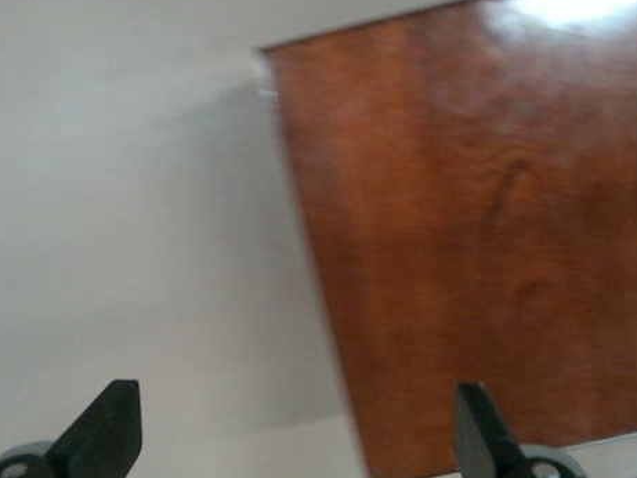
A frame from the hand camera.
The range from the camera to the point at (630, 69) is 34.6 centimetres.
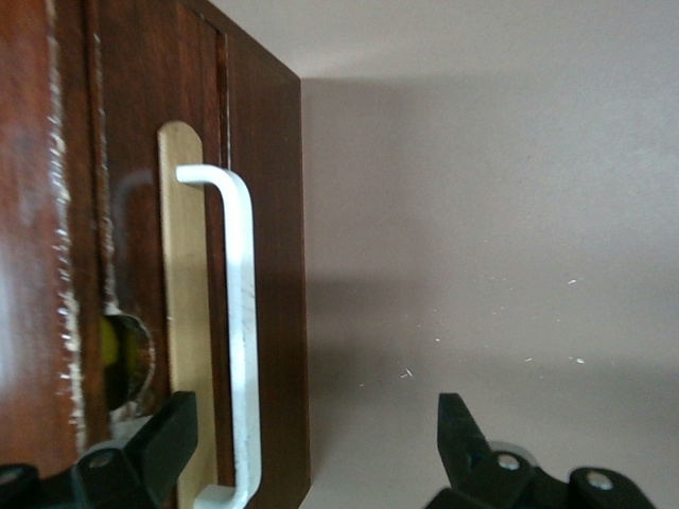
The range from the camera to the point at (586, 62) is 26.8 centimetres.
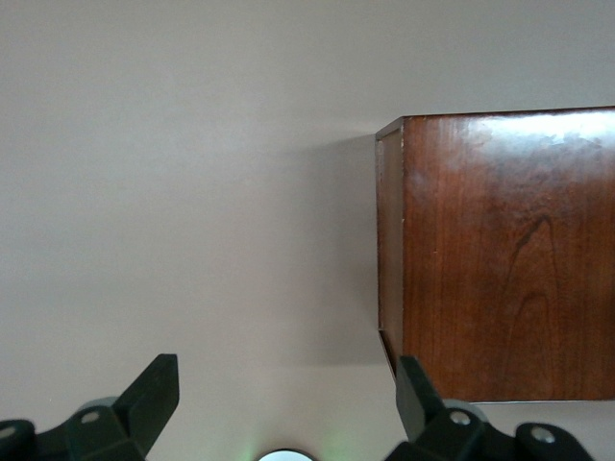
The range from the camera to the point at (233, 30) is 58.7 centimetres.
